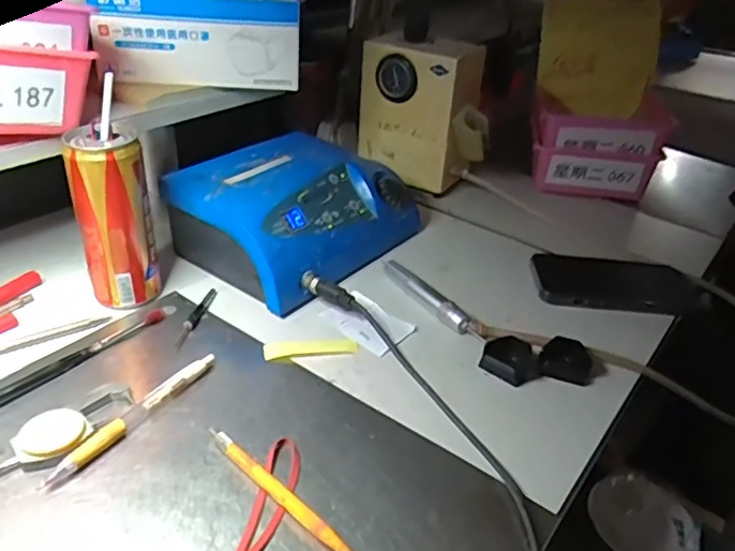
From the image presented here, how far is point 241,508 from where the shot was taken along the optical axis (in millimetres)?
356

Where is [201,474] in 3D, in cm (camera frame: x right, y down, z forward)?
(-10.2, 12.2, 37.5)

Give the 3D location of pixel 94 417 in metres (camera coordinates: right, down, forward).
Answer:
(-0.182, 0.095, 0.407)

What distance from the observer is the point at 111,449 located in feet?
1.275

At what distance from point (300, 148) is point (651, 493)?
1.494 feet

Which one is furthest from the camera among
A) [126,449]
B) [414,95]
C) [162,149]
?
[414,95]

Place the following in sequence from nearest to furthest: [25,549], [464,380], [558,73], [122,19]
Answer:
1. [25,549]
2. [464,380]
3. [122,19]
4. [558,73]

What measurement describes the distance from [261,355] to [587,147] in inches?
19.36

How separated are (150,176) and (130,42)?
0.134 metres

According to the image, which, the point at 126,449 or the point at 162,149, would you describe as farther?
the point at 162,149

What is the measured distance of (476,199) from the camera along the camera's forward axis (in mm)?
738

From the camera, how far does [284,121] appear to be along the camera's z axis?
89.1 centimetres

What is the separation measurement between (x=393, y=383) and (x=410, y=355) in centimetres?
3.5

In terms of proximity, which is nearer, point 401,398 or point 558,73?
point 401,398

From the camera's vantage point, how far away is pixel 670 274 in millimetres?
622

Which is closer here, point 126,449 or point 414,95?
point 126,449

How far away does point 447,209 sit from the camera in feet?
2.463

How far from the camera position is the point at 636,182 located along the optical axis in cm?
77.4

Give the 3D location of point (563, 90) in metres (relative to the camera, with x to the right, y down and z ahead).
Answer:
(0.293, -0.277, 0.913)

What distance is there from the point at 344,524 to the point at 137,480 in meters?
0.127

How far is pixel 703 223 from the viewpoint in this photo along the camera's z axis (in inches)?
35.92

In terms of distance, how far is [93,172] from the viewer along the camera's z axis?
45.5cm

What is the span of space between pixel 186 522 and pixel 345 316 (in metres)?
0.227
